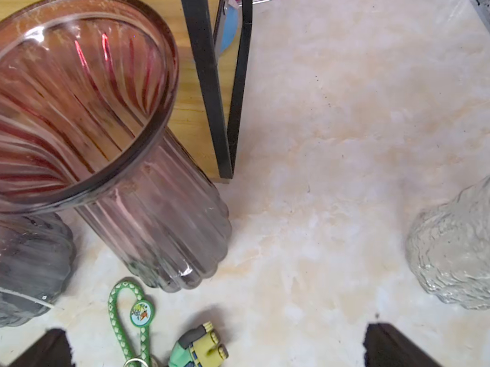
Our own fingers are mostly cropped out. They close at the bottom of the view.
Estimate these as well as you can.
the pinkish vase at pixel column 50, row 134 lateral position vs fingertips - left 0.084 m
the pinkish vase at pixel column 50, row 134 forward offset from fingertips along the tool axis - 0.084 m
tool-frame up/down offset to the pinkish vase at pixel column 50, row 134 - up 0.035 m
